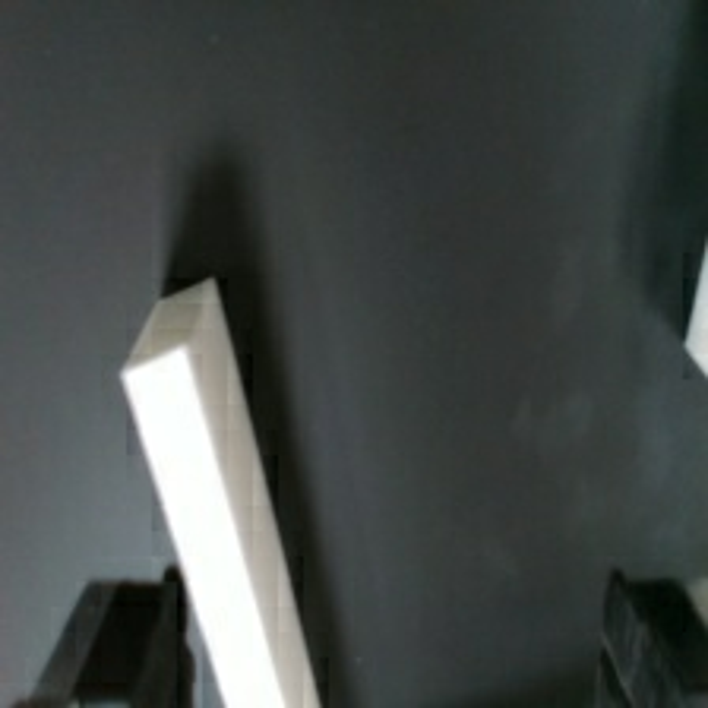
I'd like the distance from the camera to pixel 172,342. 14.8 cm.
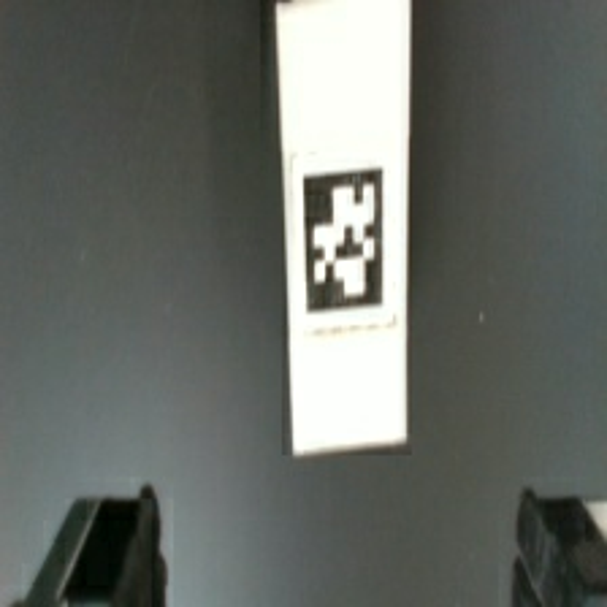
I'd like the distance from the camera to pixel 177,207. 13.6 cm.
